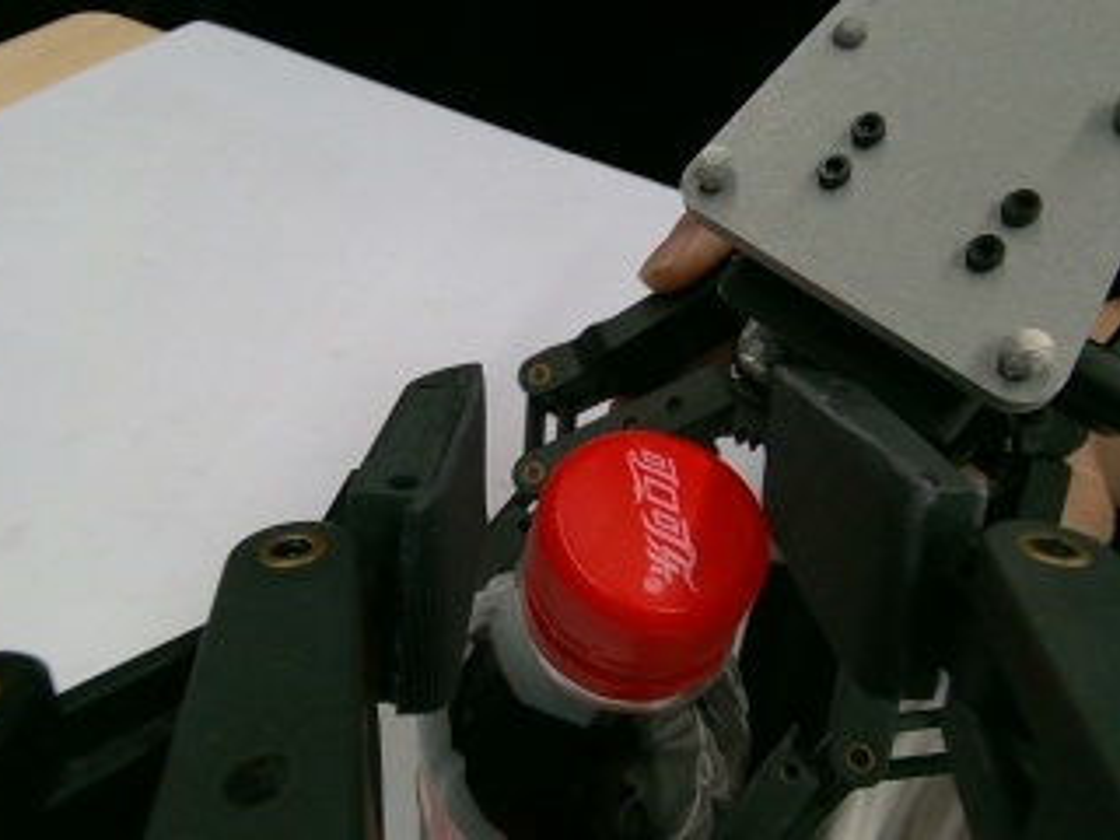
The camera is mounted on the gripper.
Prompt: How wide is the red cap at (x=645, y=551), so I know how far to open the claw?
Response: 2.9 cm

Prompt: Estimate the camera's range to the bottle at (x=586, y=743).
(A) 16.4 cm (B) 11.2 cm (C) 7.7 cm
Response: B

